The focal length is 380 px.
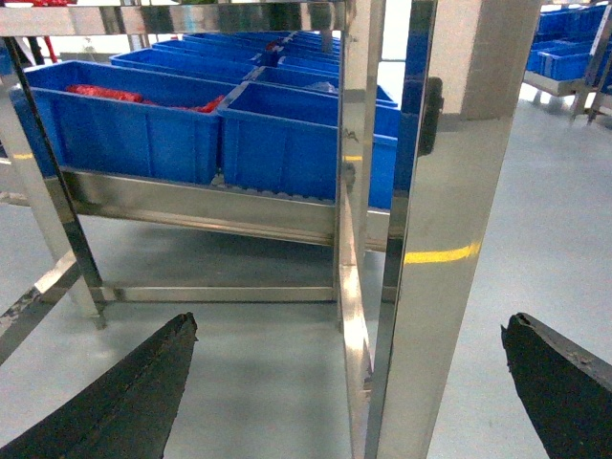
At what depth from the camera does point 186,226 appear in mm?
887

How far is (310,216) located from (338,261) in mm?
133

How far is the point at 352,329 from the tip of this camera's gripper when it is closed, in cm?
57.0

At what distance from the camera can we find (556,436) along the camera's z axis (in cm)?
8.1

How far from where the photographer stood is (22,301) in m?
0.68

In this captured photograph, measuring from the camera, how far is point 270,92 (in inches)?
42.55

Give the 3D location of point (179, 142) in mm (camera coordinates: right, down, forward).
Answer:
(-287, -204, 823)

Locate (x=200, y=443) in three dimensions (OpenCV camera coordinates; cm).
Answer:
(-19.7, 36.0, 66.8)

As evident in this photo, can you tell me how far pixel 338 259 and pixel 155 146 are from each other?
1.518 feet

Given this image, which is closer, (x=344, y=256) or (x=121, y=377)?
(x=121, y=377)

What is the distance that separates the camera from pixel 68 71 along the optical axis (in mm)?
999

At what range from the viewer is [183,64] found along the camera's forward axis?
4.591 ft

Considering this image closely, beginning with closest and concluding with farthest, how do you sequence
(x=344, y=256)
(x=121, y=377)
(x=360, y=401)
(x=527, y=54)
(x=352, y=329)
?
(x=121, y=377), (x=527, y=54), (x=360, y=401), (x=352, y=329), (x=344, y=256)

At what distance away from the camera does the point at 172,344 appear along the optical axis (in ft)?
0.29

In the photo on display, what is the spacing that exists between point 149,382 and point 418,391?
0.21 metres

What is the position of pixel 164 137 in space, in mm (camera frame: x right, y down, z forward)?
(-316, -215, 816)

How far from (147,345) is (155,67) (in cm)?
140.1

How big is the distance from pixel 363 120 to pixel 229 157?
1.093 feet

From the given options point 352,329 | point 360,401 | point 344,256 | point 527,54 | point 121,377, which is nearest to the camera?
point 121,377

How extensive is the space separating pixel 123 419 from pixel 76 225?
855 mm

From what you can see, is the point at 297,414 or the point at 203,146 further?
the point at 203,146

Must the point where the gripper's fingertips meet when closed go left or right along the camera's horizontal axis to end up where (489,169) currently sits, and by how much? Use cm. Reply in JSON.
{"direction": "right", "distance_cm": 7.0}

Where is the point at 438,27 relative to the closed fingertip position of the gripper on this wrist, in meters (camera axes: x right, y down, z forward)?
(0.038, -0.101, 0.040)

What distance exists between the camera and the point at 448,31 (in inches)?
5.55

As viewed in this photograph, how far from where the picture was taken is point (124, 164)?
852 millimetres

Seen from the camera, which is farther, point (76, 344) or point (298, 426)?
point (76, 344)

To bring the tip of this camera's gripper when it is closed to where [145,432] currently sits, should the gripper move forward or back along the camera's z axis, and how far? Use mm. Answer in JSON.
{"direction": "back", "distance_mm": 21}
